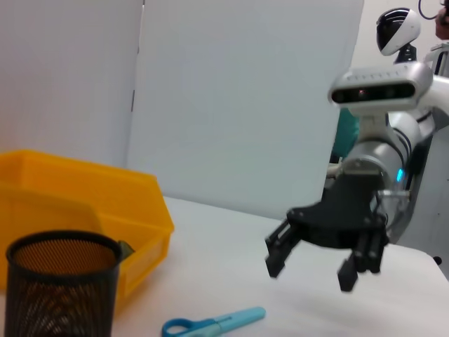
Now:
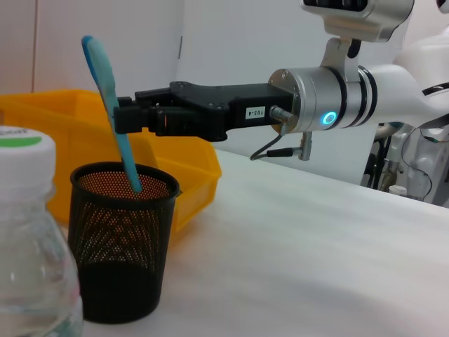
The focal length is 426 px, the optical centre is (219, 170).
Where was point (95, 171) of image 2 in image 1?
[34, 243]
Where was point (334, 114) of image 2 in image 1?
moved
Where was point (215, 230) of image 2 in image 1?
[169, 287]
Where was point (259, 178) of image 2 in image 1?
[215, 225]
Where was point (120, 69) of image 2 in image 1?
[68, 126]
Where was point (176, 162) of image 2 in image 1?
[126, 219]
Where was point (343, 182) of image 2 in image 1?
hidden
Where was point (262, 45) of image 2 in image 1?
[211, 95]
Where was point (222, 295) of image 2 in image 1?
out of view
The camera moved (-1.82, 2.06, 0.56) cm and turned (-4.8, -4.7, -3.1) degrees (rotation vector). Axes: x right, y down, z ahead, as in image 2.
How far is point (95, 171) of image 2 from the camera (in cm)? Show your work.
In image 1: (34, 243)
Lens distortion: small
Corrected for the turn = (34, 243) rotated by (4.8, 4.7, 3.1) degrees = (73, 196)
Shift in y = 196 - 171 = 25 px
Pixels from centre = 196 - 170 = 26 px
Depth = (focal length * move down - pixels from centre * move ahead) / shift = (426 * 2.06 - 26 * 0.56) / 25 = (877.56 - 14.56) / 25 = 863 / 25 = 34.5 cm
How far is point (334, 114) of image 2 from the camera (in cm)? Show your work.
In image 1: it moved, so can't triangulate
Depth: about 34.4 cm
